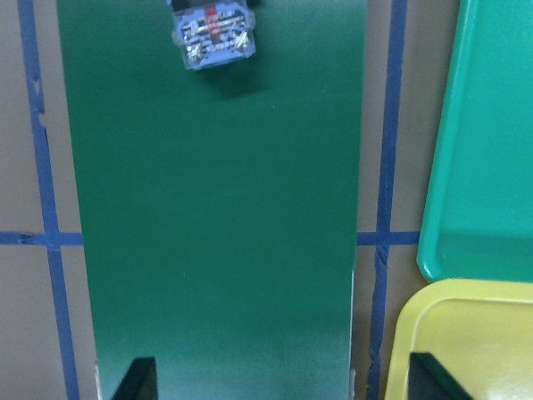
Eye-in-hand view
In the photo, the yellow tray at pixel (x=474, y=323) is found to the right of the gripper.
The approach-axis offset between the TCP and the green tray at pixel (x=476, y=236) is 14 cm.
Along where the gripper points, the separation between its tips and the yellow tray at pixel (x=474, y=323) is 15 cm.
Compared with the fingertips, the green tray at pixel (x=476, y=236) sits off to the side by 15 cm to the right.
